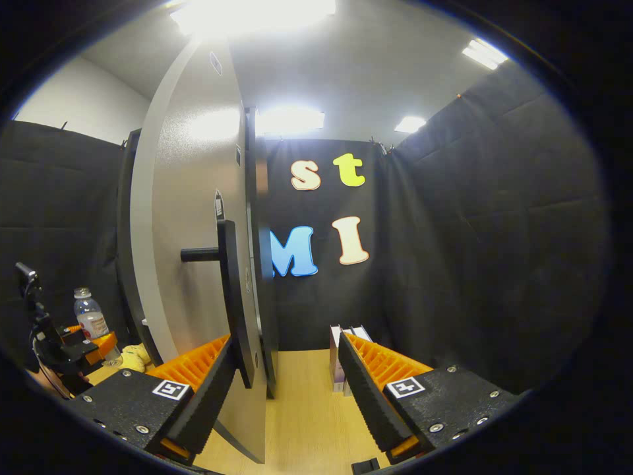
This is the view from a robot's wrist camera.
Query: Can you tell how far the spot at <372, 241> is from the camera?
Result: I'd estimate 973 millimeters.
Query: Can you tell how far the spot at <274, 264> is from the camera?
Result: I'd estimate 906 millimeters.
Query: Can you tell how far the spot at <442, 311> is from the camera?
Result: I'd estimate 693 millimeters.
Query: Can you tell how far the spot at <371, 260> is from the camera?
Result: I'd estimate 952 millimeters.
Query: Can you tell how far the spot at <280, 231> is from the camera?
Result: I'd estimate 947 millimeters.
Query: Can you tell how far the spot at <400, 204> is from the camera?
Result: I'd estimate 943 millimeters.
